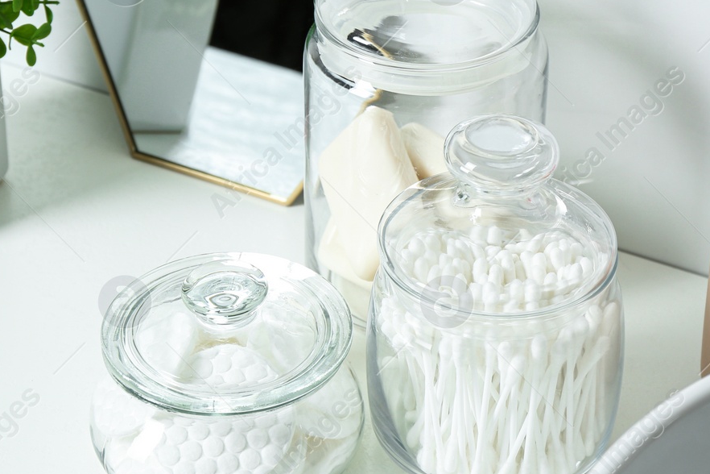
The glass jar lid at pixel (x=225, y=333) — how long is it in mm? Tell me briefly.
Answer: I'd guess 99 millimetres.
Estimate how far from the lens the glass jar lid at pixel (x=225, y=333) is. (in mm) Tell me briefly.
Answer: 746 millimetres.
